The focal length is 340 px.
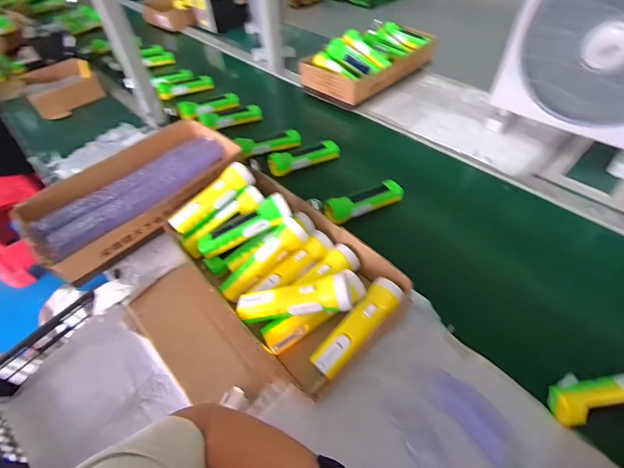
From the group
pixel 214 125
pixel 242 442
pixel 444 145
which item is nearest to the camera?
pixel 242 442

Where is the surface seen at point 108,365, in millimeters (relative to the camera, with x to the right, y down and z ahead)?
(-603, 388, 1019)

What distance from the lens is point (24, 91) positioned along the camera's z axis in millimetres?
1118

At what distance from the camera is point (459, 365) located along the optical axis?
48.0 cm

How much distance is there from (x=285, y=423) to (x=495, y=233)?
0.86 meters

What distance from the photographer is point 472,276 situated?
43.30 inches

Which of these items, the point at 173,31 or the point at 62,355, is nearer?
the point at 62,355

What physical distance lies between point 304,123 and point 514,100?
64.2 cm

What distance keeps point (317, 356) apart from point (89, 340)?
88.1 centimetres

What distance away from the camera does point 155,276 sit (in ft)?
2.04

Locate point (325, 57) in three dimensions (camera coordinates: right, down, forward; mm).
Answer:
(39, -509, 995)

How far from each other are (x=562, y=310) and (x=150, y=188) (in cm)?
109.2

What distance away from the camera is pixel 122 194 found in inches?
28.70

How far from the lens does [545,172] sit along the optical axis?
750mm

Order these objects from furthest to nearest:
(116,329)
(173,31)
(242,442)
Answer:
1. (173,31)
2. (116,329)
3. (242,442)

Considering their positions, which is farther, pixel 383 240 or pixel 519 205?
pixel 383 240

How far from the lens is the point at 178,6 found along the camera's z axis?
5.056 feet

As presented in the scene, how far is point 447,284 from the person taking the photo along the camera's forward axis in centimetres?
114.5

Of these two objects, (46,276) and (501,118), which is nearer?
(501,118)

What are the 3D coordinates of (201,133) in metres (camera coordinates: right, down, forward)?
(-0.264, -0.241, 0.826)

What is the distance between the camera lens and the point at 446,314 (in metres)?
1.16

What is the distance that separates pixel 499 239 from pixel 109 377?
4.026 feet

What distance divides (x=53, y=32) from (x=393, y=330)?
1.48 metres
